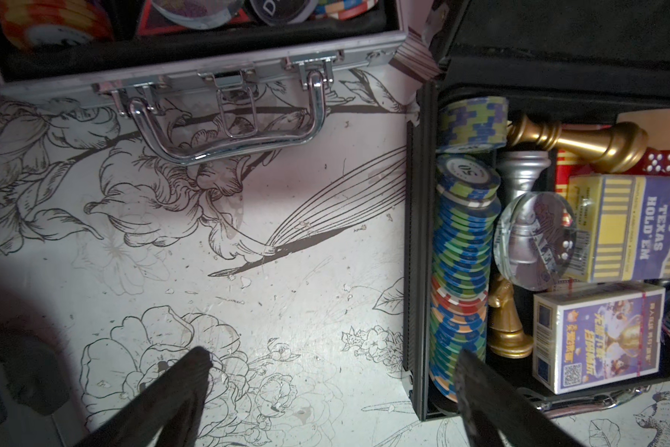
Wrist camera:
Distance from the jaw tips to the handle at [248, 144] along the approach axis? Report lengths in millimetres.
=> 93 millimeters.
how much sideways and how much vertical for the gripper to target the handle at [248, 144]
Report lengths in millimetres.
=> 51 millimeters to the left; 57 millimeters up.
